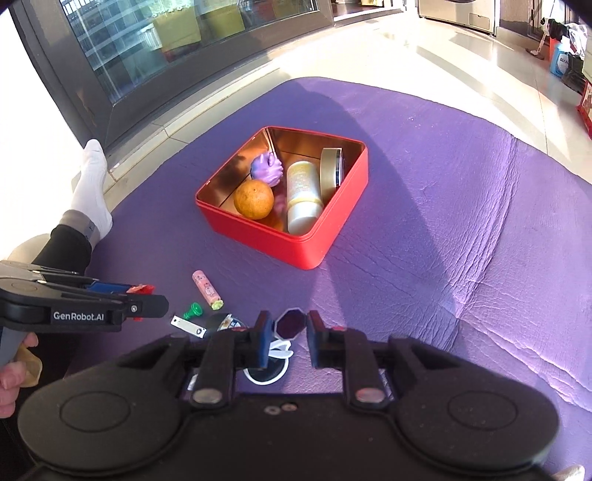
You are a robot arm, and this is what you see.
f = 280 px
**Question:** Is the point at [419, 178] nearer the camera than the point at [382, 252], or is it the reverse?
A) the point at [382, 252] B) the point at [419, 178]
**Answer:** A) the point at [382, 252]

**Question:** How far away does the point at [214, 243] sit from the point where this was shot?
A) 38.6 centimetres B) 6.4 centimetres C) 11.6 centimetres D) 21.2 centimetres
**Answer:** A) 38.6 centimetres

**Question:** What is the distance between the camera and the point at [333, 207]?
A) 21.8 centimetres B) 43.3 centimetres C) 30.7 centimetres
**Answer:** C) 30.7 centimetres

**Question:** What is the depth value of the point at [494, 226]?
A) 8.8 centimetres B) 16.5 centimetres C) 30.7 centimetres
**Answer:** C) 30.7 centimetres

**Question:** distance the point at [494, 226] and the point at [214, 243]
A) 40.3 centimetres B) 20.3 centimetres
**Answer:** A) 40.3 centimetres

